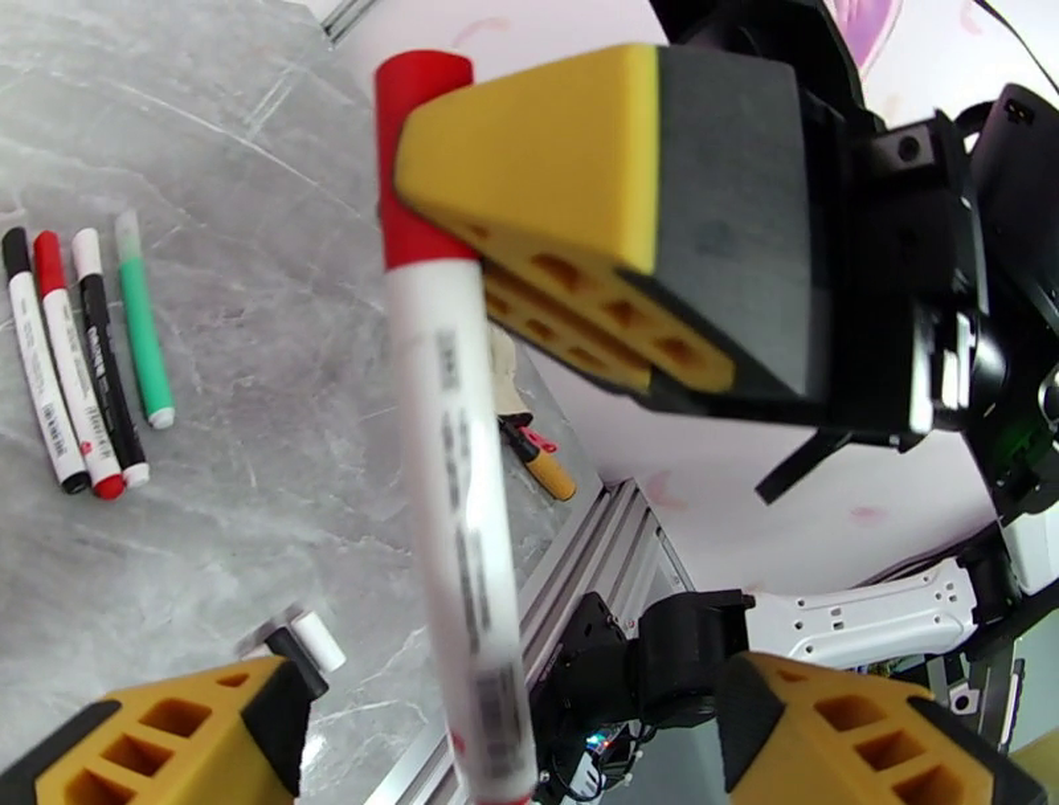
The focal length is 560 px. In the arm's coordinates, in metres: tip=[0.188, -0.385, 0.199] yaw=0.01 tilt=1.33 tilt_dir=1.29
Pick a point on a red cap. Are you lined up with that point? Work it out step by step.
Red cap: at (409, 80)
Where the gripper would land if lowered straight down: (187, 712)
Offset right in the image: about -0.072 m (measured parallel to the ground, though from here the point appears right of the landing spot)
Offset up in the image: about 0.071 m
Image right, in the arm's axes = (cos(yaw), sin(yaw)) = (cos(0.01), sin(0.01)) = (1.000, 0.010)
Image up, in the arm's axes = (-sin(yaw), cos(yaw)) = (-0.010, 1.000)
Move = offset right * image right + offset up * image up = -0.072 * (1.000, 0.010) + 0.071 * (-0.010, 1.000) = (-0.073, 0.070) m
New position = tip + move = (0.188, -0.385) + (-0.073, 0.070) = (0.115, -0.315) m
Length of the move = sqrt((-0.073)^2 + 0.070^2) = 0.101 m
Lined up (within 0.02 m)? 0.101 >= 0.02, so no
